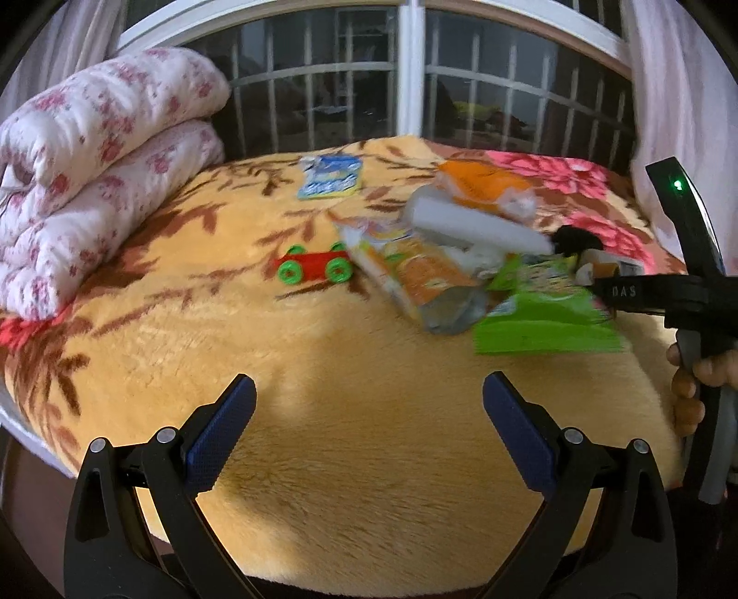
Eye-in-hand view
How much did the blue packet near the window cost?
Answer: Can't tell from the photo
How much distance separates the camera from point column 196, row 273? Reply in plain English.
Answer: 23.7 centimetres, roughly.
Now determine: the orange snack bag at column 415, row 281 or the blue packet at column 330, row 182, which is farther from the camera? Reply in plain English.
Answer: The blue packet is the more distant one.
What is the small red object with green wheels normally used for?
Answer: Playing with, as a toy
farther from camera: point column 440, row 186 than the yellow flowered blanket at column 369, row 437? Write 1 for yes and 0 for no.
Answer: 1
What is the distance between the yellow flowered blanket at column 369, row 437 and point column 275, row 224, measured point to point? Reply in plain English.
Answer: About 25.1 centimetres apart.
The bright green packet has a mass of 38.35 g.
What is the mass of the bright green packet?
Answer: The bright green packet has a mass of 38.35 g.
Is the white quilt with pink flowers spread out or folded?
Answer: The white floral quilt is folded.
